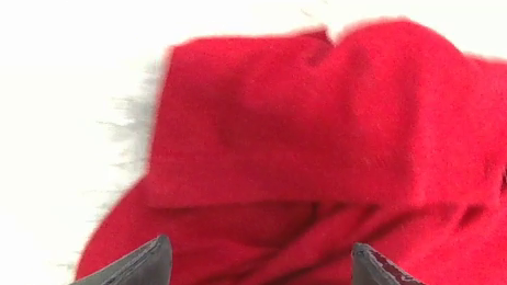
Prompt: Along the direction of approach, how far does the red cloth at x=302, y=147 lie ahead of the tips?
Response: 5.9 centimeters.

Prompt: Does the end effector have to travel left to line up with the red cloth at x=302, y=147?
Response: No.

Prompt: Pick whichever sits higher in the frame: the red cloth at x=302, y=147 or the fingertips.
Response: The red cloth at x=302, y=147.

